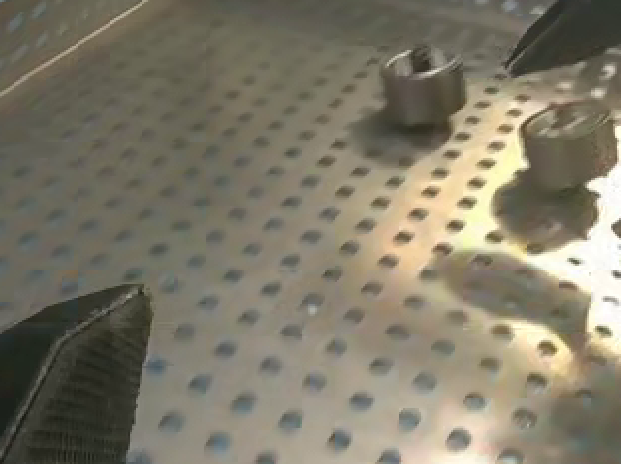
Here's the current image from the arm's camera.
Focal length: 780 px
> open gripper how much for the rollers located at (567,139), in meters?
It measures about 0.033 m.
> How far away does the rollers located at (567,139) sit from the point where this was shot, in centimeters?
Close to 28.7 cm.
